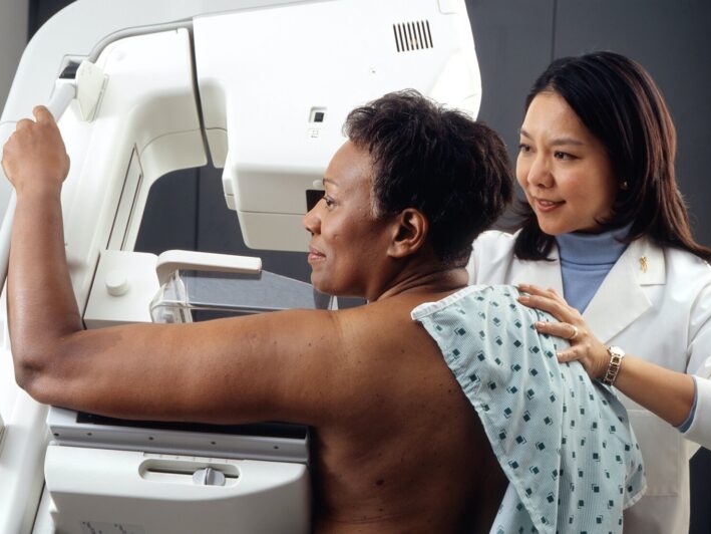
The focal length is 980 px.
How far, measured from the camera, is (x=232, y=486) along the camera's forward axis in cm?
121

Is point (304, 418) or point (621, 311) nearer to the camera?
point (304, 418)

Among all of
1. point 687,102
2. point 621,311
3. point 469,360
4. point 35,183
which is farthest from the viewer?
point 687,102

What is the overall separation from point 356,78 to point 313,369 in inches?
24.4

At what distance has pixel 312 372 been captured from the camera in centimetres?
112

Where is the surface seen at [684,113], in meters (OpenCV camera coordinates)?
(1.04, -0.48, 3.09)

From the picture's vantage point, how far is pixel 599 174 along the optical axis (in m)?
1.60

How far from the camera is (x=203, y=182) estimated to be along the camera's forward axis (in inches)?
125

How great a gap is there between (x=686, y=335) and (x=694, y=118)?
168 centimetres

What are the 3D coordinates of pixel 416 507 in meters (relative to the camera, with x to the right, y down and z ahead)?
(0.07, 0.29, 1.17)

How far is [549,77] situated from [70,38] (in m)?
0.83

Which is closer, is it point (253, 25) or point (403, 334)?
point (403, 334)

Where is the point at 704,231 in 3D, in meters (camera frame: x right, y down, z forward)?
(1.11, -0.11, 3.11)

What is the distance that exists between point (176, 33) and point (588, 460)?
3.25 feet

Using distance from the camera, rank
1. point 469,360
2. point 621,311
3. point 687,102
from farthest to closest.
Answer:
point 687,102 > point 621,311 > point 469,360

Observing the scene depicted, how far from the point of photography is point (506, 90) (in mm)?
3093

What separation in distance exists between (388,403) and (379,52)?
680 millimetres

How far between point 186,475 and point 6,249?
1.34ft

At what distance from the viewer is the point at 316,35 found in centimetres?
160

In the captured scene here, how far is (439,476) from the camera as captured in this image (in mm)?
1164

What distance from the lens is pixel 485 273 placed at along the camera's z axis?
1746 millimetres

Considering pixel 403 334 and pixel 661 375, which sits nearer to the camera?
pixel 403 334

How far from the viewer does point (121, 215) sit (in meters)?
1.69
